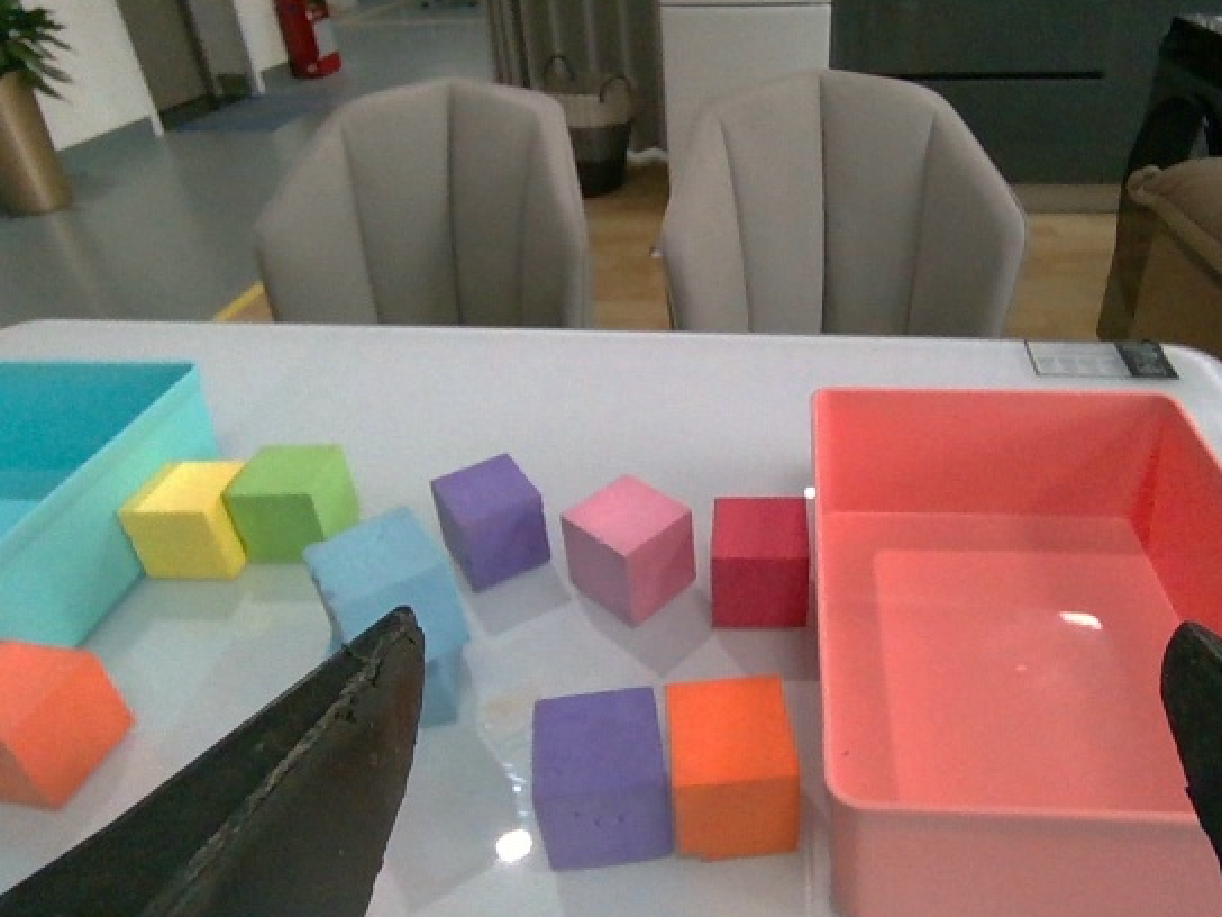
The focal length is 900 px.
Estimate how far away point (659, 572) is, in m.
0.566
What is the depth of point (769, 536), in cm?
54.4
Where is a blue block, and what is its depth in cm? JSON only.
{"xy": [376, 569], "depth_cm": 48.6}
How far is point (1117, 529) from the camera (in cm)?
63.4
